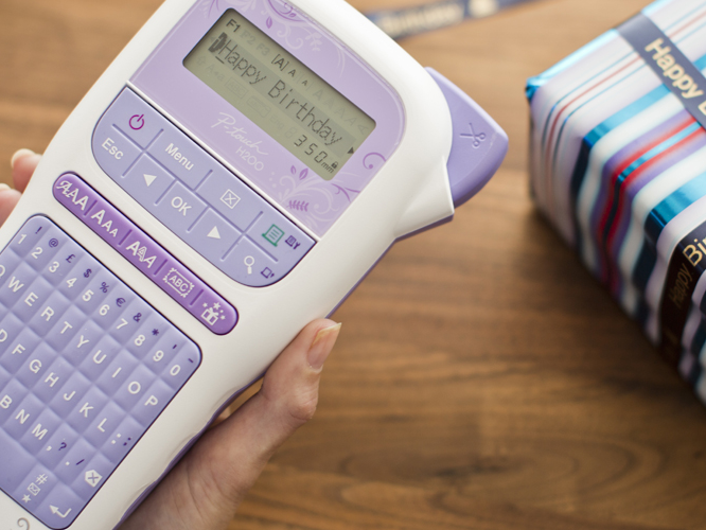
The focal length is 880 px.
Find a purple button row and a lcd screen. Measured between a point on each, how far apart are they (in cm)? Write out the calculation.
Purple button row: at (195, 195), depth ≈ 26.5 cm
Lcd screen: at (280, 93), depth ≈ 26.9 cm
Difference across the image ≈ 4.0 cm
Depth difference = 26.9 - 26.5 = 0.4 cm
Straight-line distance = sqrt(difference across the image^2 + depth difference^2) = sqrt(4.0^2 + 0.4^2) = 4.0 cm
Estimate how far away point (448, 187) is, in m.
0.264
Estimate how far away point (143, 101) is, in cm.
27.1
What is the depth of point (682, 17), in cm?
30.5
